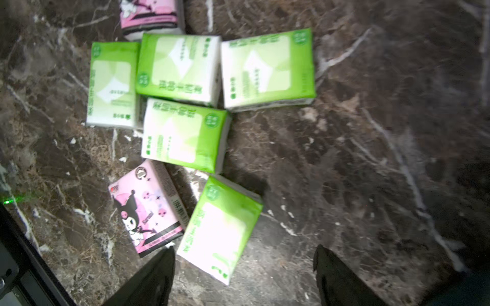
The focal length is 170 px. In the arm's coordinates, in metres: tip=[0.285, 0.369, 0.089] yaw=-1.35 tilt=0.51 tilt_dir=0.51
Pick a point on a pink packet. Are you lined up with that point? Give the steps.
Pink packet: pixel (143, 192)
Spot straight below the gripper: (252, 225)
Error right in the image ≈ -0.099 m
Error up in the image ≈ 0.021 m
Image right, in the arm's axes = (cos(yaw), sin(yaw)) = (cos(-1.35), sin(-1.35)) = (0.219, -0.976)
Image up, in the arm's axes = (-sin(yaw), cos(yaw)) = (0.976, 0.219)
Move = error right × image right + error up × image up = -0.099 × (0.219, -0.976) + 0.021 × (0.976, 0.219) = (-0.001, 0.101) m
Target = tip + move = (0.285, 0.369) + (-0.001, 0.101) = (0.284, 0.470) m
Length of the move = √((-0.001)² + 0.101²) = 0.101 m
Lined up (within 0.02 m)? 0.101 ≥ 0.02, so no
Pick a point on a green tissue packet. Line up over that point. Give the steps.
Green tissue packet: pixel (184, 131)
Spot straight below the gripper: (252, 225)
Error right in the image ≈ -0.058 m
Error up in the image ≈ 0.072 m
Image right, in the arm's axes = (cos(yaw), sin(yaw)) = (cos(-1.35), sin(-1.35)) = (0.219, -0.976)
Image up, in the arm's axes = (-sin(yaw), cos(yaw)) = (0.976, 0.219)
Move = error right × image right + error up × image up = -0.058 × (0.219, -0.976) + 0.072 × (0.976, 0.219) = (0.058, 0.072) m
Target = tip + move = (0.285, 0.369) + (0.058, 0.072) = (0.343, 0.441) m
Length of the move = √(0.058² + 0.072²) = 0.092 m
Already lined up (within 0.02 m)? 0.092 ≥ 0.02, so no
